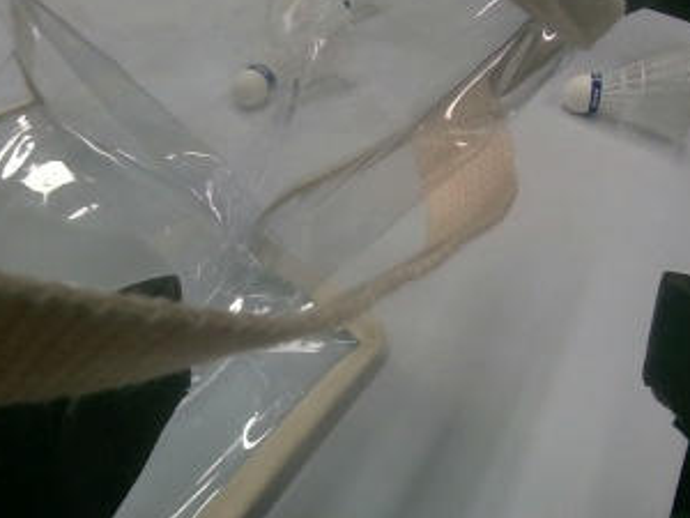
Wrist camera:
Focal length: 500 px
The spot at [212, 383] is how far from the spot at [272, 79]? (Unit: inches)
8.4
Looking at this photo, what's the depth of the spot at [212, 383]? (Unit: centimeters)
17.6
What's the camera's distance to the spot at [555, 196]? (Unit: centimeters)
27.6
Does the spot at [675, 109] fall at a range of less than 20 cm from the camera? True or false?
false
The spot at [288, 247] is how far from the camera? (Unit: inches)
8.6
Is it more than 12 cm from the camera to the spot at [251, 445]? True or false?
true
